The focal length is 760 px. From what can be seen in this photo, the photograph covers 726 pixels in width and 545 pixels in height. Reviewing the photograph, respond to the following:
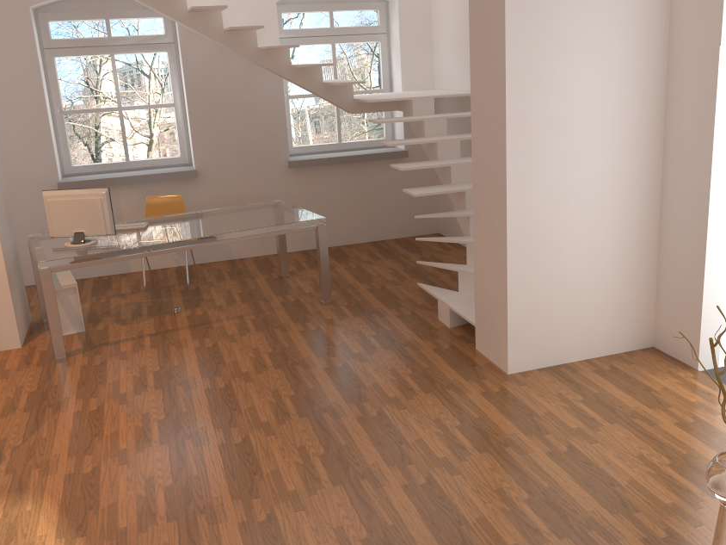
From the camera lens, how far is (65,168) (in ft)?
25.9

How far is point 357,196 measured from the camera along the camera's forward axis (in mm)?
8497

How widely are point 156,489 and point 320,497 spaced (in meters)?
0.85

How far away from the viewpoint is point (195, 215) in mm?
6830

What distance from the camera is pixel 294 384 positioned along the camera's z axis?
16.4ft

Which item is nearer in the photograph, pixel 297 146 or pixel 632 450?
pixel 632 450

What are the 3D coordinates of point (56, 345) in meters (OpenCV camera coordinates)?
(-2.25, 0.54, 5.68)

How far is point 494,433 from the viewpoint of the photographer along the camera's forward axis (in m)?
4.20

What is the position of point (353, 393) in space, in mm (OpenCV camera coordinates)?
(-62, 761, 4823)

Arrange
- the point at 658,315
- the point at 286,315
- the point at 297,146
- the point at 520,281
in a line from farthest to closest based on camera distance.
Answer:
the point at 297,146 > the point at 286,315 > the point at 658,315 > the point at 520,281

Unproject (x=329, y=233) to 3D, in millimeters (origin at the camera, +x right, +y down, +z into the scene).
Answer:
(-376, -430, 8504)

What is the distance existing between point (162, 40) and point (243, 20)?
34.3 inches

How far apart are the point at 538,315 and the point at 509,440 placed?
106cm

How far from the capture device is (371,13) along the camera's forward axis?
1012cm

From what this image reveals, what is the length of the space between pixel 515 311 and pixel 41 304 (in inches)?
160

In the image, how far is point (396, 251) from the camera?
322 inches

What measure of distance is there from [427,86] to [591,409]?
4.96m

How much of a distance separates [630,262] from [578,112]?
109cm

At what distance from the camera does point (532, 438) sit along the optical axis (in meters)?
4.11

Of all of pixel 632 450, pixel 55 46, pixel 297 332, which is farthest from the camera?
pixel 55 46

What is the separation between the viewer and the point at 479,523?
3414 mm

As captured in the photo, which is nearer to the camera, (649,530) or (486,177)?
(649,530)

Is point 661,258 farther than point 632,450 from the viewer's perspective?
Yes
